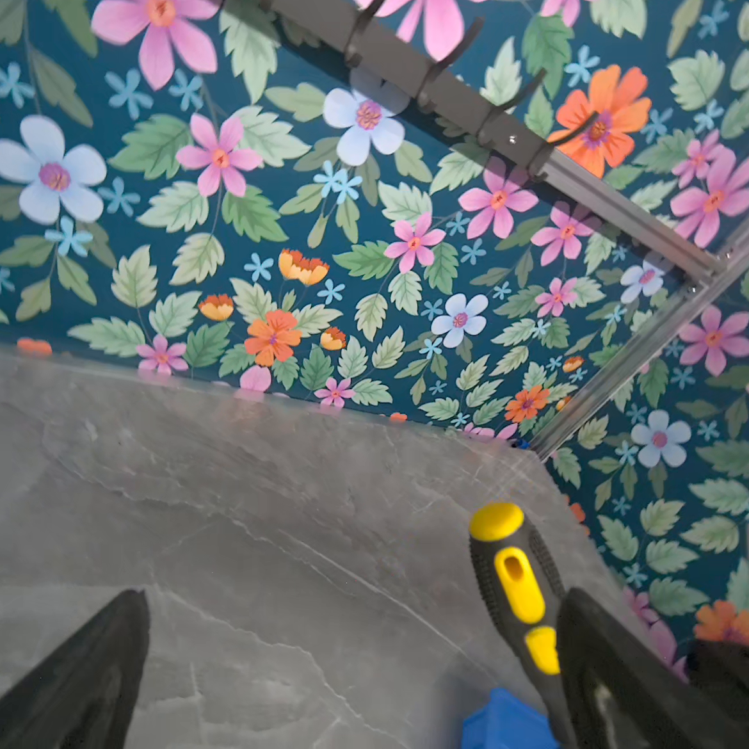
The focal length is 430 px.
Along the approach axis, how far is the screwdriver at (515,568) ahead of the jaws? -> The screwdriver at (515,568): 3.3 cm.
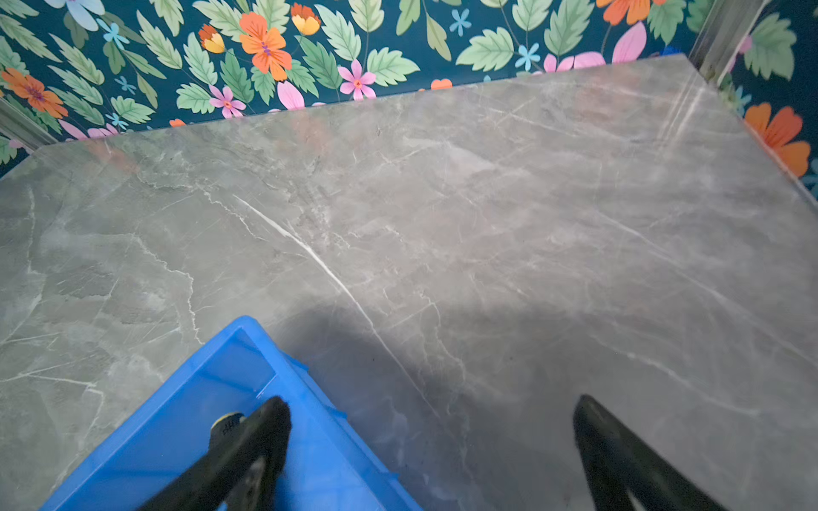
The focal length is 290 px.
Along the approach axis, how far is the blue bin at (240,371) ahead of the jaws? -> The blue bin at (240,371): 7.1 cm.
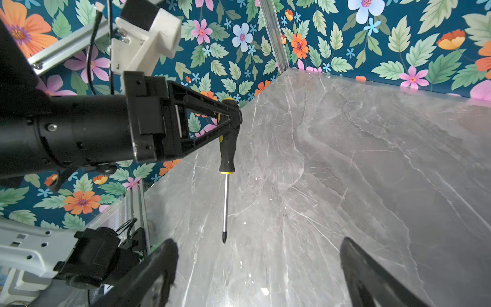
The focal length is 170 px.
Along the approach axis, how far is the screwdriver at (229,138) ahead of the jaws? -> The screwdriver at (229,138): 12.8 cm.
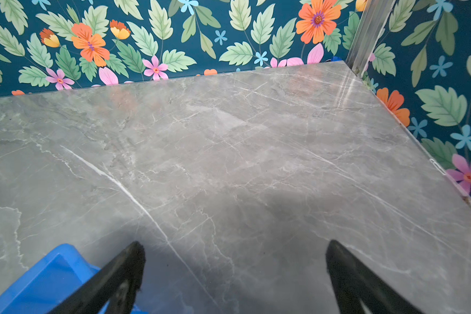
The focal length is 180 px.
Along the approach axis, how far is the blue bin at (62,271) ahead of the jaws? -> The blue bin at (62,271): 2.8 cm.
